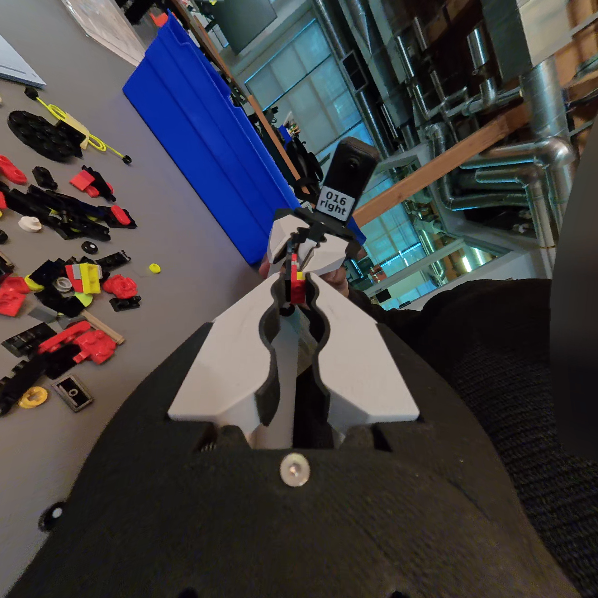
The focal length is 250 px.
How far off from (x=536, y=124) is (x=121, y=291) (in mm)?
3184

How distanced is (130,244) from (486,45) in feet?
10.925

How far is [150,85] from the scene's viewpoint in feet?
0.998

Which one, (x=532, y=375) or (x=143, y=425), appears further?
(x=532, y=375)

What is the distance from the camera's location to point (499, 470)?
0.054m

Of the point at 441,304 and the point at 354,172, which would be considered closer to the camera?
the point at 354,172

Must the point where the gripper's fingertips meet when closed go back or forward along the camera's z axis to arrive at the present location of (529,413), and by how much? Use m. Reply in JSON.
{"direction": "forward", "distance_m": 0.036}

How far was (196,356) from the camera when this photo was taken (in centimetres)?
8.0

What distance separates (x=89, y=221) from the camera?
157 mm

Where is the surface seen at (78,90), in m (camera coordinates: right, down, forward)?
(-0.206, -0.194, 0.234)

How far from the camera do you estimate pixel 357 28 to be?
407.8 centimetres

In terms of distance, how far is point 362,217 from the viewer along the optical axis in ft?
9.161

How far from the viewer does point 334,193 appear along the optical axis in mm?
283

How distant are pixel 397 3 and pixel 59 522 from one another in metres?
5.399

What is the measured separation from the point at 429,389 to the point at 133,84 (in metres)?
0.442

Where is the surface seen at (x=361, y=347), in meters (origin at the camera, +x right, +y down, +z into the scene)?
(0.021, 0.016, 0.084)

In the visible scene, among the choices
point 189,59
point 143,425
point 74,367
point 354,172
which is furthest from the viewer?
point 189,59

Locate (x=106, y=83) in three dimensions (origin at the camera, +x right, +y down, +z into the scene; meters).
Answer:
(-0.221, -0.249, 0.289)

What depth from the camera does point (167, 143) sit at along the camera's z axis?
33.0 cm

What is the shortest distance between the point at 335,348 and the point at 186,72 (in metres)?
0.378

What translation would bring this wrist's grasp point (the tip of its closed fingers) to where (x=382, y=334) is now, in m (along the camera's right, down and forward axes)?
(0.030, 0.027, -0.063)

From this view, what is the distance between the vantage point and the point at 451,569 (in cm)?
3.9

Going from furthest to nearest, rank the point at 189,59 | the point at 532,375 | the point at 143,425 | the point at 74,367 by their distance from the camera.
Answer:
the point at 189,59 → the point at 532,375 → the point at 74,367 → the point at 143,425

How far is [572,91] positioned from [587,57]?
404 millimetres

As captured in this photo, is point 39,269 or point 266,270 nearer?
point 39,269

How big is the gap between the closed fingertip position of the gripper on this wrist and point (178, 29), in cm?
36.4

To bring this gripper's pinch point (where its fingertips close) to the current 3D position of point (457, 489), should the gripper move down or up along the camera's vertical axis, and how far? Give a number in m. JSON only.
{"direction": "down", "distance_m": 0.053}
